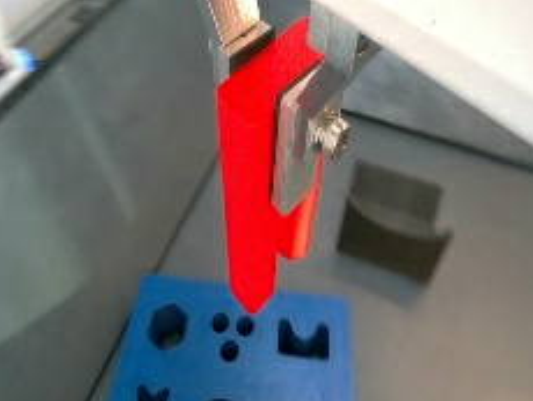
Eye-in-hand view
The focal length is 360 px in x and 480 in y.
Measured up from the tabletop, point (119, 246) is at 4 centimeters.
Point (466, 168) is 0 centimeters above the tabletop.
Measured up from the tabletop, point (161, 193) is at 4 centimeters.
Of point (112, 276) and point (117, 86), point (112, 276) is lower.
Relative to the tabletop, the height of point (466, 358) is 0 centimeters.
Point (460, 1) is 35 centimeters above the tabletop.
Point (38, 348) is 5 centimeters above the tabletop.
